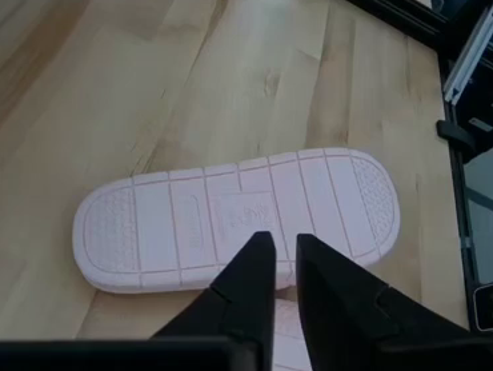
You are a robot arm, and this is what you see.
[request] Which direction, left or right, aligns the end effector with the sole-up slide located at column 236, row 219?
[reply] left
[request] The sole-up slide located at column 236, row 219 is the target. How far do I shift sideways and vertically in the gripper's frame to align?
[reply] 0.7 inches to the left, 2.8 inches down
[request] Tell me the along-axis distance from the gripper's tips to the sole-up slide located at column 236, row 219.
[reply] 7.0 inches
